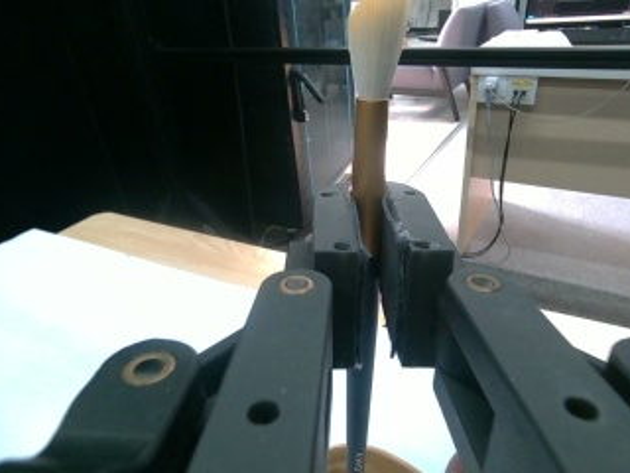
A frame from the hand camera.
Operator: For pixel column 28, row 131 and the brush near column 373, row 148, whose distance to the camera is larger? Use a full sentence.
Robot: Of pixel column 28, row 131 and the brush near column 373, row 148, the one farther from the camera is pixel column 28, row 131.
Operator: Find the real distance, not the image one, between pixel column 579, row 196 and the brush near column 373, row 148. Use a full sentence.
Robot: Pixel column 579, row 196 and the brush near column 373, row 148 sit about 2.33m from each other.
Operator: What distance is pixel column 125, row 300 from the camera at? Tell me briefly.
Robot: The camera is separated from pixel column 125, row 300 by 0.46m.
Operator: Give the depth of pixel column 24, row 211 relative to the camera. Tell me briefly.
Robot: Pixel column 24, row 211 appears at a camera distance of 1.31m.
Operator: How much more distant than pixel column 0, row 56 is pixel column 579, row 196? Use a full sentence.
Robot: Compared with pixel column 0, row 56, pixel column 579, row 196 is farther from the lens by 0.83m.
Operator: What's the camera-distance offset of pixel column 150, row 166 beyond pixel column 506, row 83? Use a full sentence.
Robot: Behind pixel column 506, row 83, at a greater camera distance, sits pixel column 150, row 166, by 0.40m.
